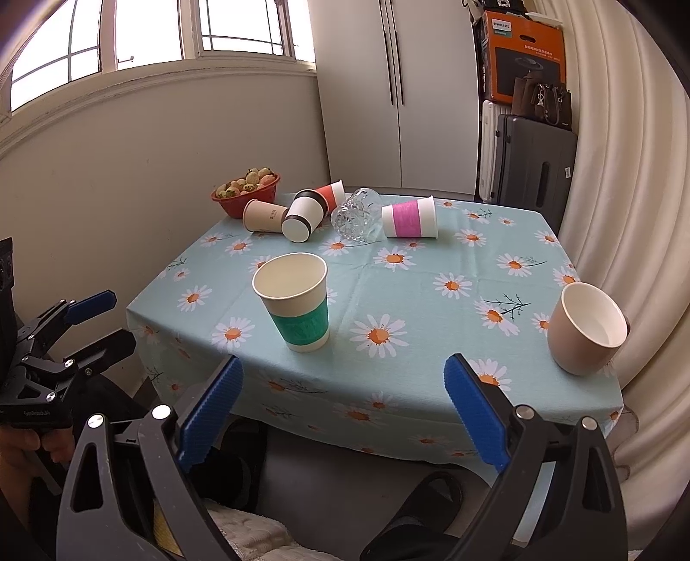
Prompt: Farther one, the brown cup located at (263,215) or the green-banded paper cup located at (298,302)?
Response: the brown cup

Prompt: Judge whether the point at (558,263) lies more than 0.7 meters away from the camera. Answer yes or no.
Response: no

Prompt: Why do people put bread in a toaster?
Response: People put bread in a toaster to make it warm, brown and crisp.

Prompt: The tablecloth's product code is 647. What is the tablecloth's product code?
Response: The tablecloth's product code is 647.

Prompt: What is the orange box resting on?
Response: The orange box is on top of the suitcases.

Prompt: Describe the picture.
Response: Several cups and a red basket sit on a light blue daisy-patterned tablecloth in a room with windows, a white cabinet and stacked luggage, with gripper jaws in the foreground.

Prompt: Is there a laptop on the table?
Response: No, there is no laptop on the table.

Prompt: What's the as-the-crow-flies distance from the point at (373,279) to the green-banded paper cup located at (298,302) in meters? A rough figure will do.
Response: 0.17 meters

